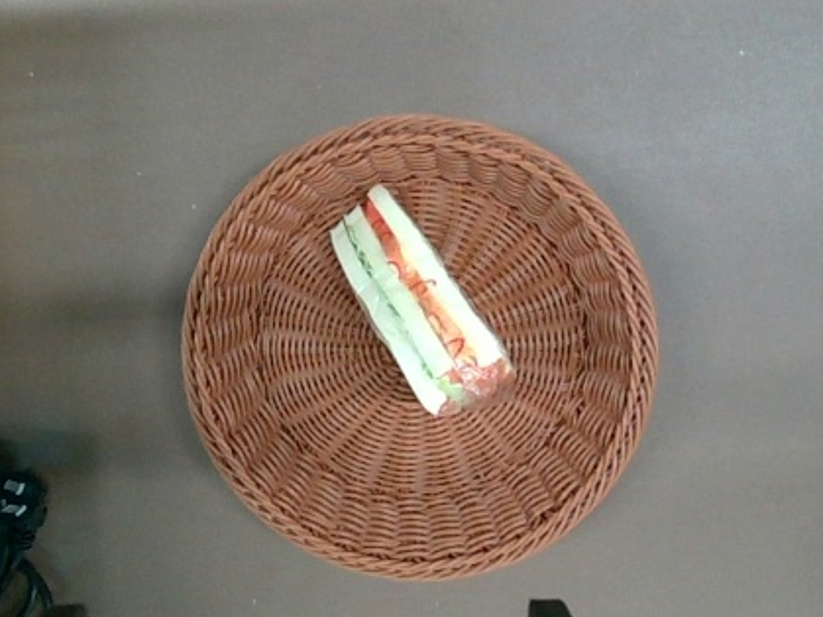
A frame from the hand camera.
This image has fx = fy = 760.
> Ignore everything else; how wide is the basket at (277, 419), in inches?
11.5 in.
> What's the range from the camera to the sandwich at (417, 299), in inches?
16.5 in.
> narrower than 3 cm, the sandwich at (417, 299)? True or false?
False.
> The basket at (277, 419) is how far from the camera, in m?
0.525 m.
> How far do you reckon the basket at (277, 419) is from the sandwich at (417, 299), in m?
0.164 m.
